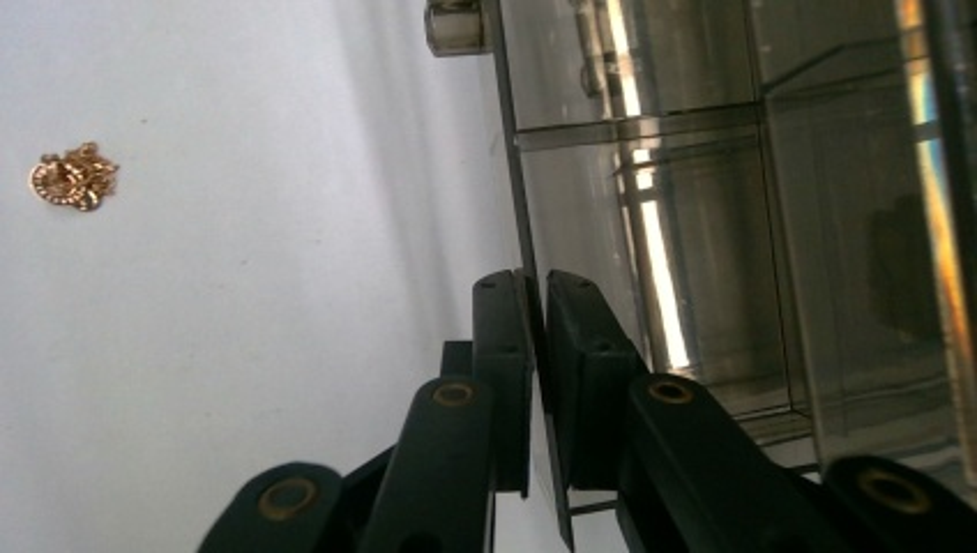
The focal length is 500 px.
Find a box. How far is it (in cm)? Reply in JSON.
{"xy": [692, 173], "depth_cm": 15.6}
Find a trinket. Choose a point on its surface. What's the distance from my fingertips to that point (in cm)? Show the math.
Where the fingertips would meet: at (527, 305), depth ≈ 11.2 cm
Trinket: at (72, 178), depth ≈ 14.5 cm
Forward = object depth − fingertip depth = 14.5 − 11.2 = 3.3 cm
Right of the fingertips ≈ -13.0 cm
Down from the fingertips ≈ -3.5 cm
Straight-line distance = √(forward² + right² + down²) = √(3.3² + (-13.0)² + (-3.5)²) = 13.9 cm
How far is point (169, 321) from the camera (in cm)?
15.0
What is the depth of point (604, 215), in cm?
15.8
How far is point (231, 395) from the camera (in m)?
0.15
